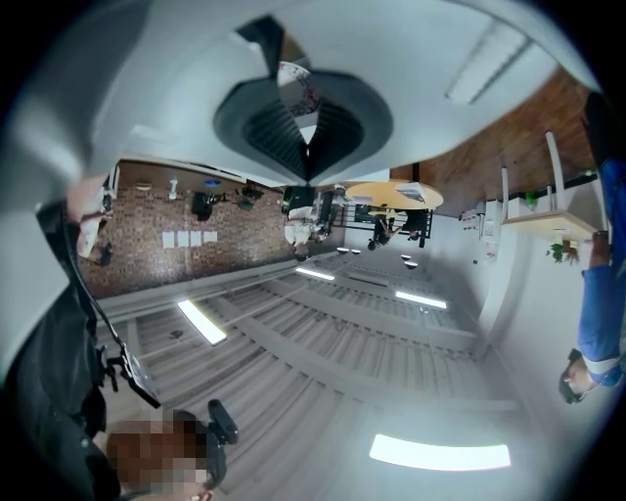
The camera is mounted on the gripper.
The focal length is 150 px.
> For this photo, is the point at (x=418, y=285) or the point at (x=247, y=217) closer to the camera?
The point at (x=247, y=217).
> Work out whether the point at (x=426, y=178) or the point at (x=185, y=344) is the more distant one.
The point at (x=426, y=178).
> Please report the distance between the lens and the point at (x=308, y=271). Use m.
Approximately 4.13m.
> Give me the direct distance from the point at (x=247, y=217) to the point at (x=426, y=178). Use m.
Approximately 3.92m.
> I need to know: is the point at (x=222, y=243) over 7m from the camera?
No.
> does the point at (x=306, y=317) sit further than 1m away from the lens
Yes.
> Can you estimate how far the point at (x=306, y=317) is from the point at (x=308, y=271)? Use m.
Approximately 1.48m.
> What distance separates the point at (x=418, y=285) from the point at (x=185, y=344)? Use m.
Approximately 6.00m.
